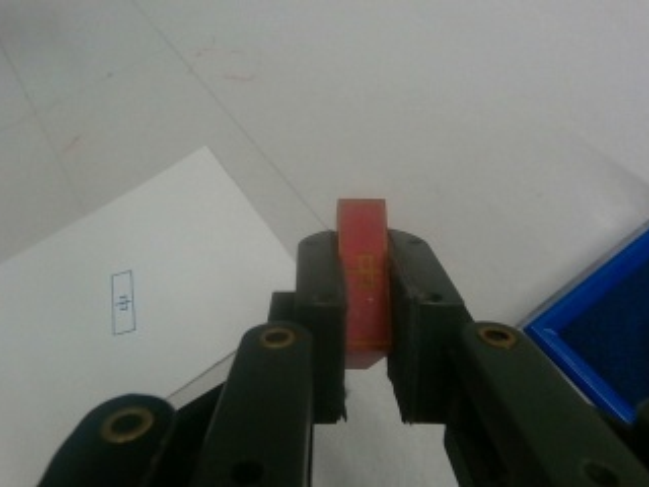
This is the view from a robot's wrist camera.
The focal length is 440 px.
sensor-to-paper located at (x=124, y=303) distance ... 194mm
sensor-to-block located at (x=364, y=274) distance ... 94mm
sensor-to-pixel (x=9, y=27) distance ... 307mm
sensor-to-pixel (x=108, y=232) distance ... 214mm
